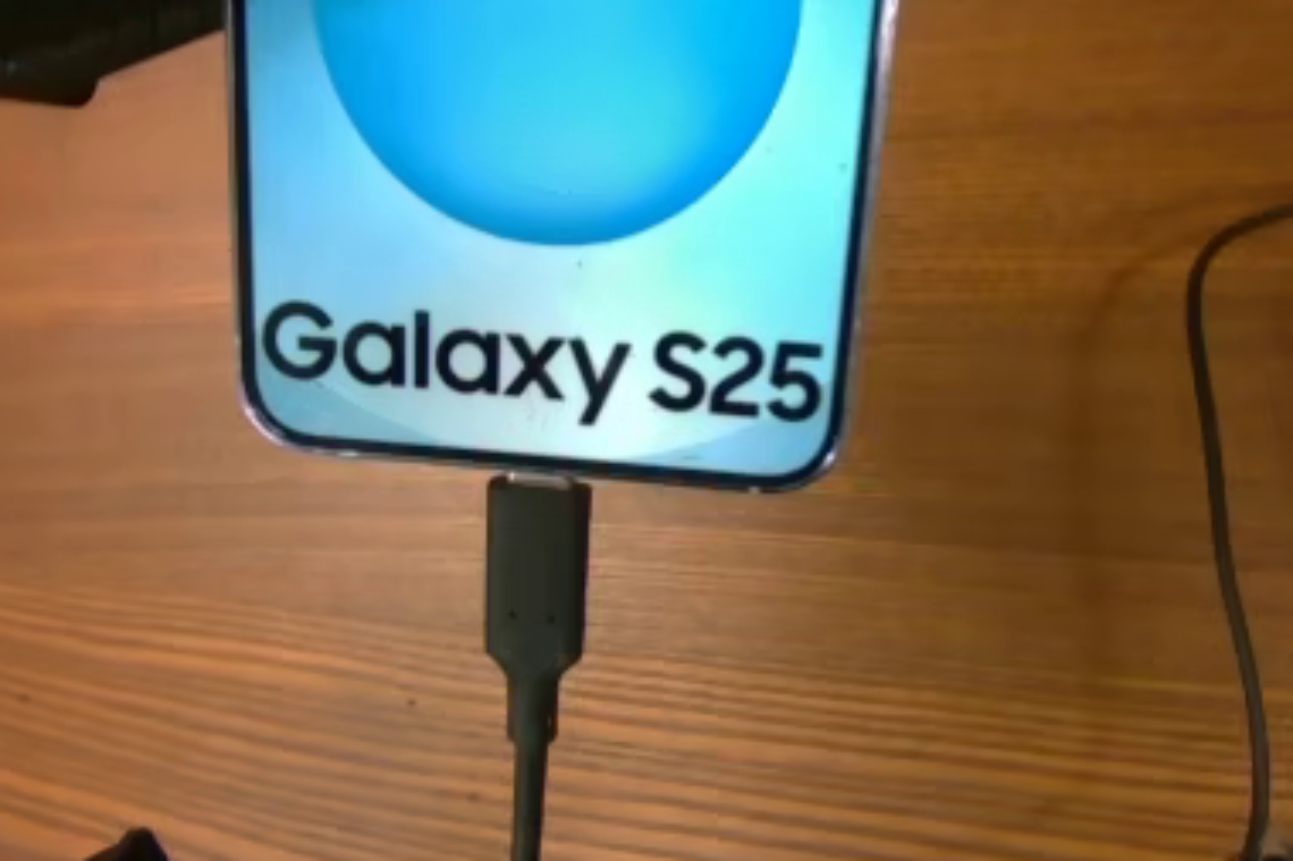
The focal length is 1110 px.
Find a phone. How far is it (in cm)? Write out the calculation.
Pixel: (563, 93)
Edges: (239, 190), (869, 190)
Apparent size = 869 − 239 = 630 px
Actual size ≈ 7.0 cm
Distance from the camera = focal length × actual size / apparent size = 1110 × 7.0 / 630 = 12.3 cm
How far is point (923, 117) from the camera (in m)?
0.368
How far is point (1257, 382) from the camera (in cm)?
32.7
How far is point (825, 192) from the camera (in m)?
0.117
